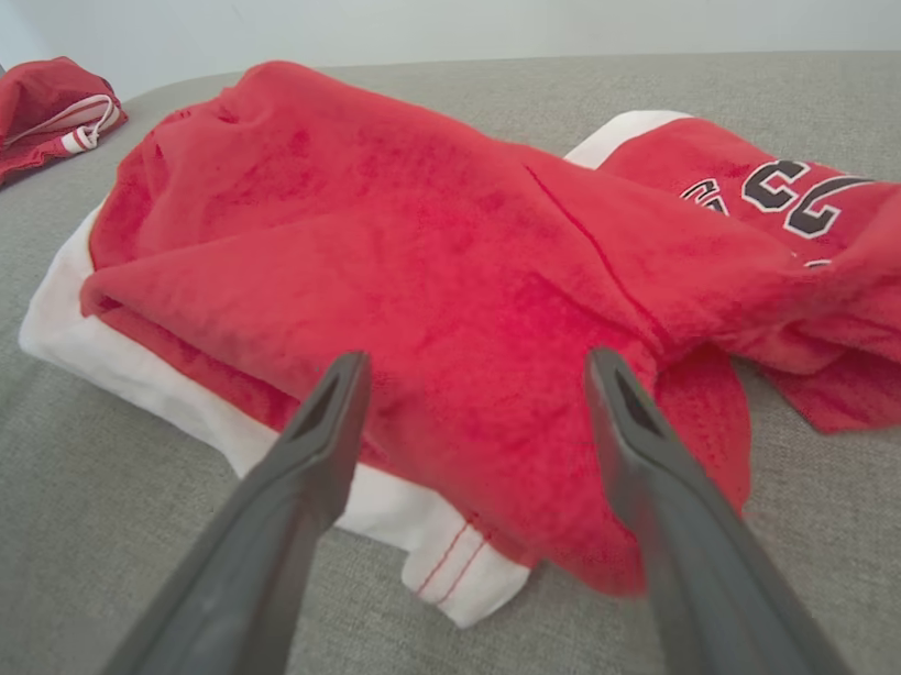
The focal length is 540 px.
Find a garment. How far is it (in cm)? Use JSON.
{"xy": [452, 267], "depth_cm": 15.0}
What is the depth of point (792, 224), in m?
0.146
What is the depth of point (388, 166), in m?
0.171
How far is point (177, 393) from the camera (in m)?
0.166
